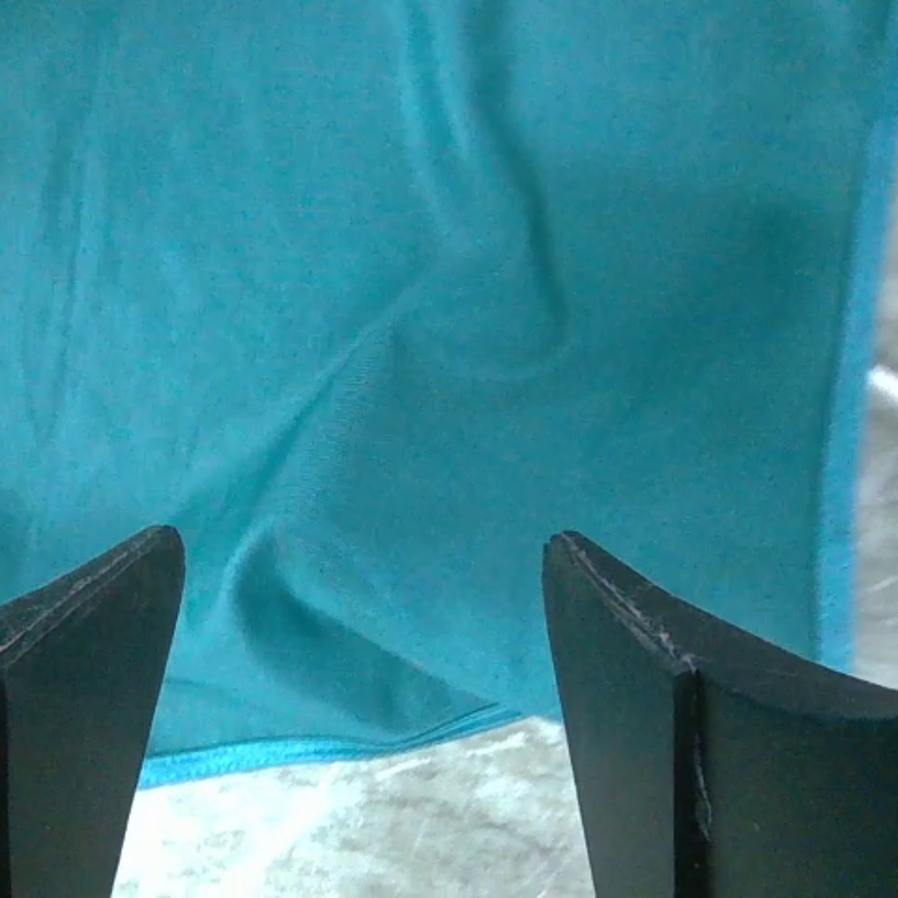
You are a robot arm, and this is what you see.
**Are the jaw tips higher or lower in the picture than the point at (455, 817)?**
Higher

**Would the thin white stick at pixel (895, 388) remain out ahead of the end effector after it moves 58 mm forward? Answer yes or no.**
Yes

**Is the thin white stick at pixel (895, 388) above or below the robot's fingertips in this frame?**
Above

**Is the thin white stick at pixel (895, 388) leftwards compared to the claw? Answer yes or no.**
No

